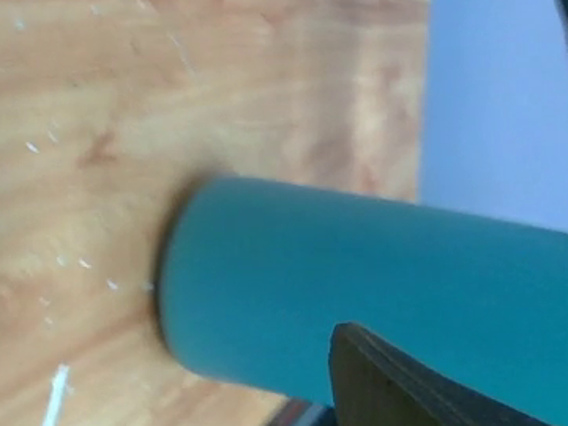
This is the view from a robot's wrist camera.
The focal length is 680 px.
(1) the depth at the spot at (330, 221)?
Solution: In this image, the depth of the spot at (330, 221) is roughly 28.8 centimeters.
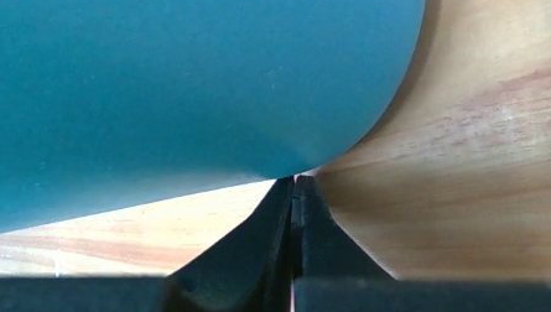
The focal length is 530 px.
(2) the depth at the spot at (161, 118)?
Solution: In this image, the depth of the spot at (161, 118) is roughly 8.7 centimeters.
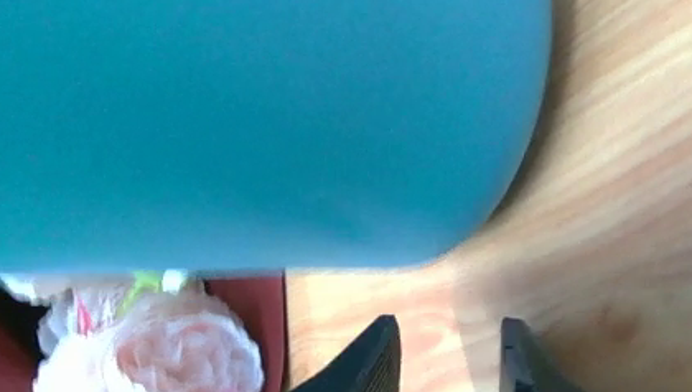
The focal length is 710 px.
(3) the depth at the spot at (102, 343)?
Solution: In this image, the depth of the spot at (102, 343) is roughly 25.5 centimeters.
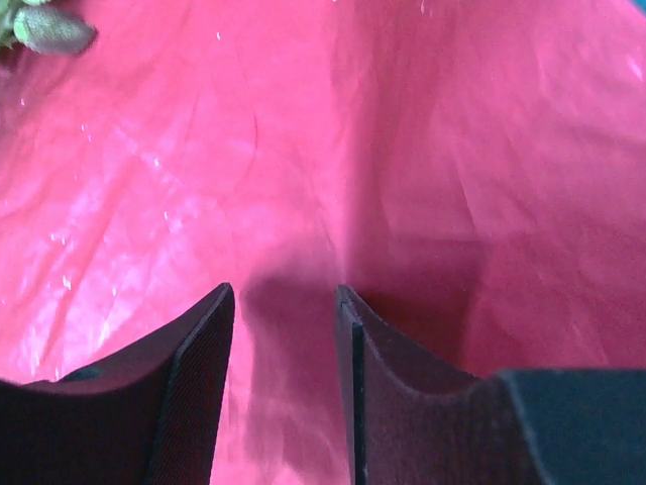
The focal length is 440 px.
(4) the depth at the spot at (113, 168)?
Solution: In this image, the depth of the spot at (113, 168) is roughly 16.9 centimeters.
